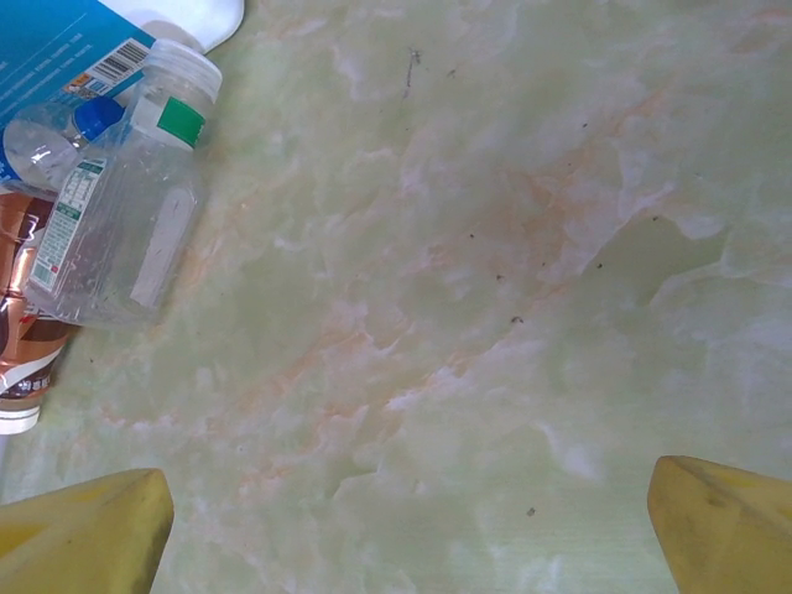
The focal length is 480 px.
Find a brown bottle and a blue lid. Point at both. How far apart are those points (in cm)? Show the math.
Brown bottle: at (34, 337), depth: about 30.3 cm
Blue lid: at (97, 114), depth: about 31.0 cm
Difference in the image plane: about 14.9 cm
Depth difference = 31.0 - 30.3 = 0.7 cm
Total distance = sqrt(difference in the image plane^2 + depth difference^2) = sqrt(14.9^2 + 0.7^2) = 14.9 cm
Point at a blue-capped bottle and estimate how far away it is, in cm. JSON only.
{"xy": [45, 136], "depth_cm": 32.1}
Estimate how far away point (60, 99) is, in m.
0.33
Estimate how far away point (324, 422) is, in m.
0.23
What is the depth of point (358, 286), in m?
0.23
